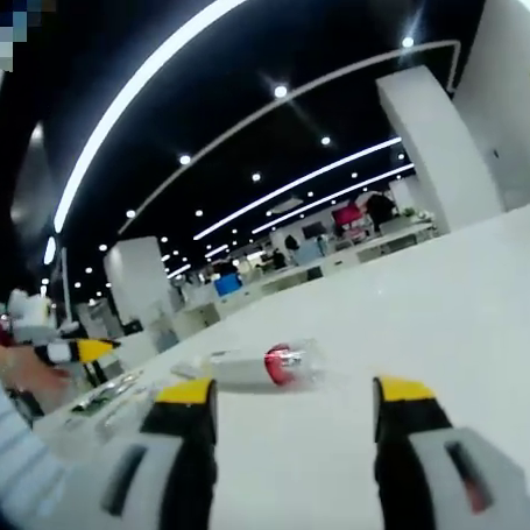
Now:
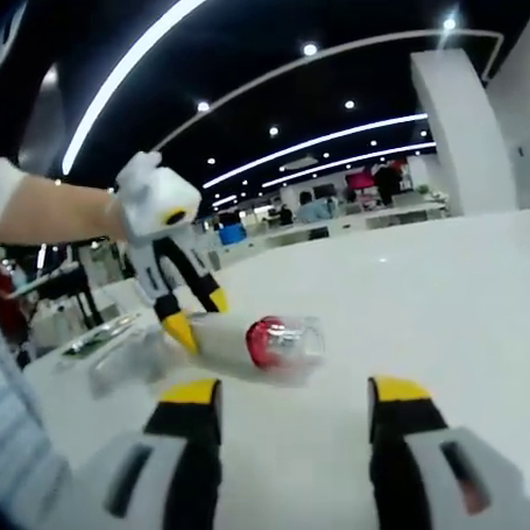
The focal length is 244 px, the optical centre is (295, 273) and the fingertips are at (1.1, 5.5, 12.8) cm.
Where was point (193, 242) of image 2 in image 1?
[191, 296]
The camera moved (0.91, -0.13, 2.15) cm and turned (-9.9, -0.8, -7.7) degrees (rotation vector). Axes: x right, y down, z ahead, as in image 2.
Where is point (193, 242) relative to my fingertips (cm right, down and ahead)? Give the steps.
Same point in image 1: (191, 296)
Lens distortion: too large to triangulate
Estimated depth ≈ 26.1 cm
Right of the camera ≈ -11.6 cm
Down from the camera ≈ -3.5 cm
Offset = (right, down, depth) - fingertips = (-11.6, -3.5, 26.1) - (1.1, 5.5, 12.8) = (-12.7, -9.0, 13.3) cm
Between the fingers? no
